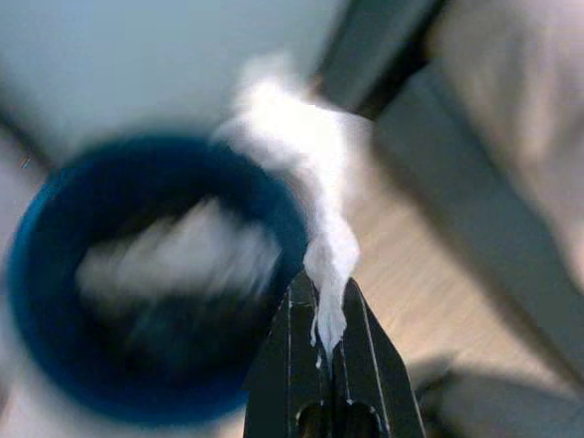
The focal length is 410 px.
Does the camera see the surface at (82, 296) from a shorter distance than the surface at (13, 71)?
Nope
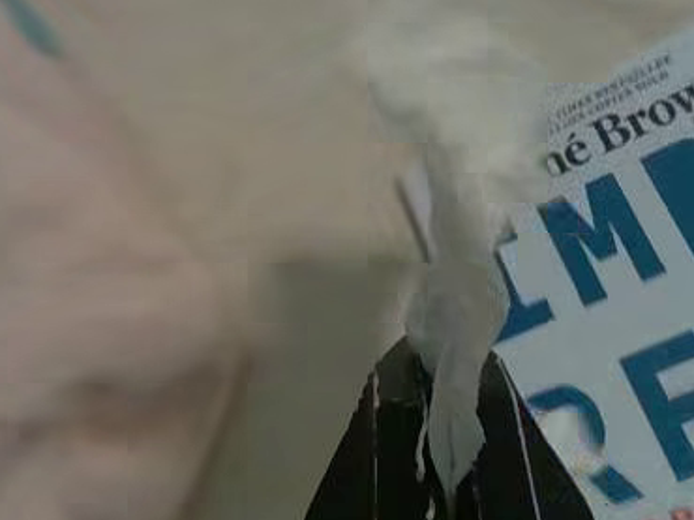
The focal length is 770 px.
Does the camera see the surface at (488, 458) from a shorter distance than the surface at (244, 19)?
Yep
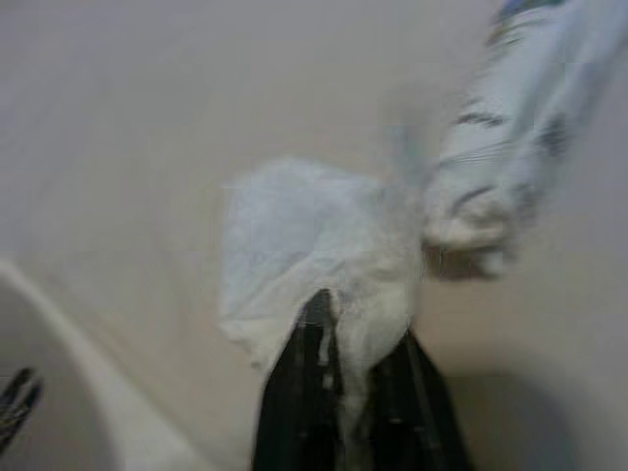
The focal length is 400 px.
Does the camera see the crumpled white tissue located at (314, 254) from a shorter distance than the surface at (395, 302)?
Nope
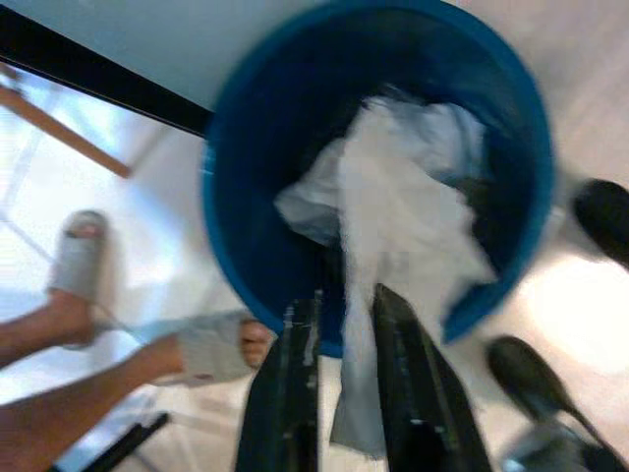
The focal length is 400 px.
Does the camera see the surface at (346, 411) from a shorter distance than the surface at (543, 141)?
Yep
